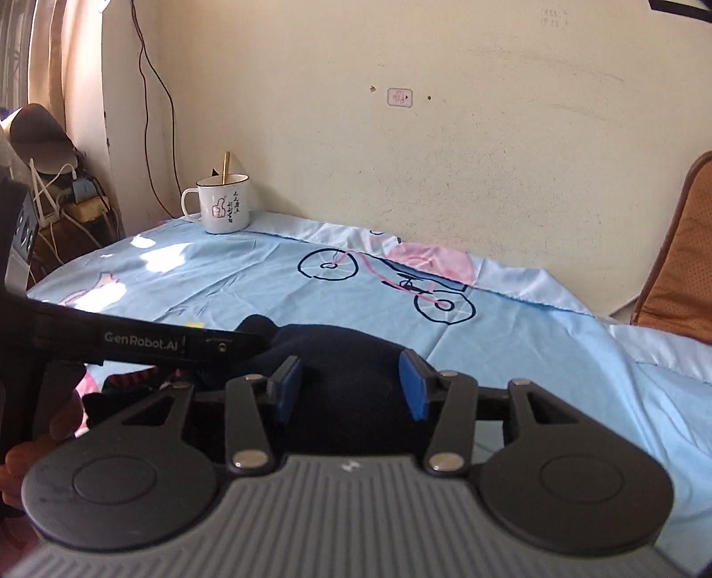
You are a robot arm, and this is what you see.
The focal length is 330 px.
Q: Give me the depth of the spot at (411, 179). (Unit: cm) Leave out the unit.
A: 40.9
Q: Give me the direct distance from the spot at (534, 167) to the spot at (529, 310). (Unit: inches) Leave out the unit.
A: 6.5
